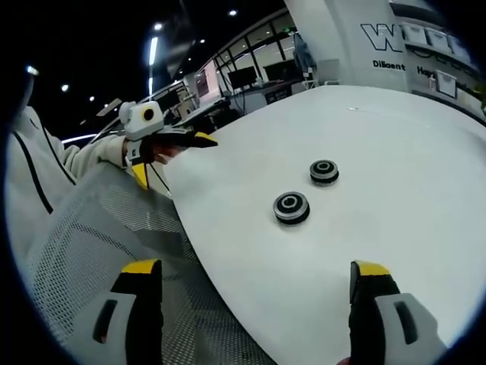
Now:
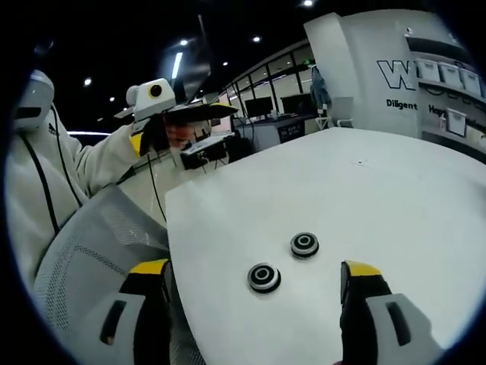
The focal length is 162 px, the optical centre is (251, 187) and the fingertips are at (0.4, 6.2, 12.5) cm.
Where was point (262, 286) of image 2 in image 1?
[291, 216]
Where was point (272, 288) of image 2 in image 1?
[302, 216]
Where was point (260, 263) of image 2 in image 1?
[285, 193]
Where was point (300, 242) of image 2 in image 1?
[320, 167]
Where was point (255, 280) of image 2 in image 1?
[282, 209]
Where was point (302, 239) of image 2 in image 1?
[321, 165]
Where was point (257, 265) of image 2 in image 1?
[283, 195]
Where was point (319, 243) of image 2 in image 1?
[338, 170]
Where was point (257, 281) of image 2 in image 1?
[285, 210]
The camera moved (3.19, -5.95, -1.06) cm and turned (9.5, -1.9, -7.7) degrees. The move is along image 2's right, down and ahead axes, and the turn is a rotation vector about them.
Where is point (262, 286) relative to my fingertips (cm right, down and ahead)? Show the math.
Match in image 1: (291, 216)
Lens distortion: too large to triangulate
Depth ≈ 17.6 cm
Right of the camera ≈ 1.4 cm
Down from the camera ≈ 12.5 cm
Offset = (right, down, depth) - fingertips = (1.4, 12.5, 17.6) - (0.4, 6.2, 12.5) = (1.0, 6.3, 5.1) cm
Between the fingers? no
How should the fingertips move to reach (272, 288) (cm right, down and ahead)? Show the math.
Match in image 1: (302, 216)
Lens distortion: too large to triangulate
Depth ≈ 17.8 cm
Right of the camera ≈ 2.7 cm
Down from the camera ≈ 12.9 cm
Offset = (right, down, depth) - fingertips = (2.7, 12.9, 17.8) - (0.4, 6.2, 12.5) = (2.3, 6.7, 5.3) cm
Between the fingers? no
